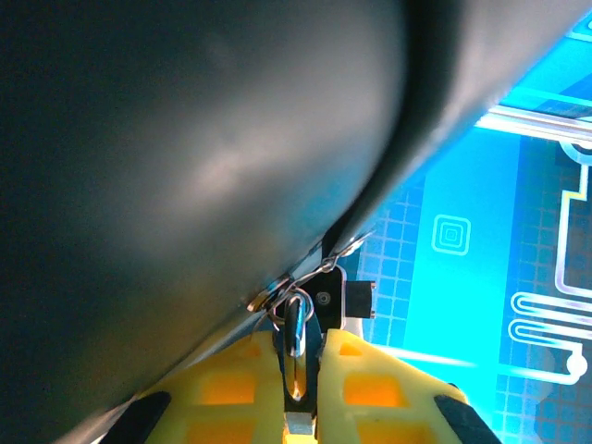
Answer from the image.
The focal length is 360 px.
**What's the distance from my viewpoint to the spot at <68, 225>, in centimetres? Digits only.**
3.6

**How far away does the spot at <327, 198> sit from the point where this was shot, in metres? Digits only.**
0.067

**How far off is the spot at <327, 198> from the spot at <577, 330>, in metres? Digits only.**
0.860

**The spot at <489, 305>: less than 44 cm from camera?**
no

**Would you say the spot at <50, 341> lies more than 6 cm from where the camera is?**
no

